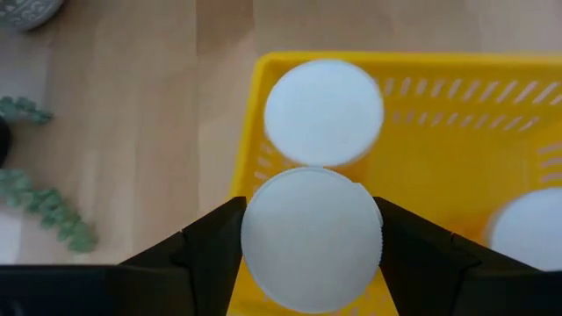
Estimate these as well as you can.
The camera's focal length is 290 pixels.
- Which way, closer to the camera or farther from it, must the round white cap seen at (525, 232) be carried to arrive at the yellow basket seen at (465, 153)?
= farther
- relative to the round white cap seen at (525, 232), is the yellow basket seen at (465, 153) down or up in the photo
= up
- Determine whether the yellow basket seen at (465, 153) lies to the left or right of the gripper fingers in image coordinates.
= right
